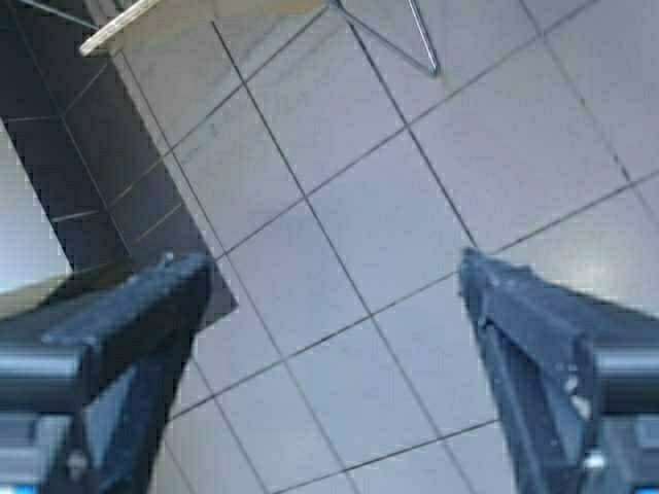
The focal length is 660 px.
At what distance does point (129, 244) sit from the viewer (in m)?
1.667

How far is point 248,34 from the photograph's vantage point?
1.336 m

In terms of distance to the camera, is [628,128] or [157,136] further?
[157,136]

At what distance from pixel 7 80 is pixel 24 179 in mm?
269

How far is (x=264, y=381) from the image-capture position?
1.541 meters

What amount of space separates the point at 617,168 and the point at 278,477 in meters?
1.075

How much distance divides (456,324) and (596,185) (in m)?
0.370

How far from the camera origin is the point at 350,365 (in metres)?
1.402

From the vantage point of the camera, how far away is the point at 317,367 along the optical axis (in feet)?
4.750

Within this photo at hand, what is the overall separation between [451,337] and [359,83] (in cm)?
50.9

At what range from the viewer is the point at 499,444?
1.279m

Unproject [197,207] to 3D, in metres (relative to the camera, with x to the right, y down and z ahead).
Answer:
(-0.372, -0.055, 1.515)

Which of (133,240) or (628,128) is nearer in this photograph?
(628,128)

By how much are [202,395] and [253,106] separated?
756mm

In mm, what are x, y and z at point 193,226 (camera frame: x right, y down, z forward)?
(-387, -10, 1535)

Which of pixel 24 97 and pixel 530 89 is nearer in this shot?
pixel 530 89

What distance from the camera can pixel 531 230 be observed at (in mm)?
1134

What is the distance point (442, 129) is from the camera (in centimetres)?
117.3

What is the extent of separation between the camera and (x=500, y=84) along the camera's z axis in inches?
43.38

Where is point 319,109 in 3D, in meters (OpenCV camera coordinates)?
(-0.078, -0.237, 1.290)

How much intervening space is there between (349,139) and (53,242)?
78.2 centimetres
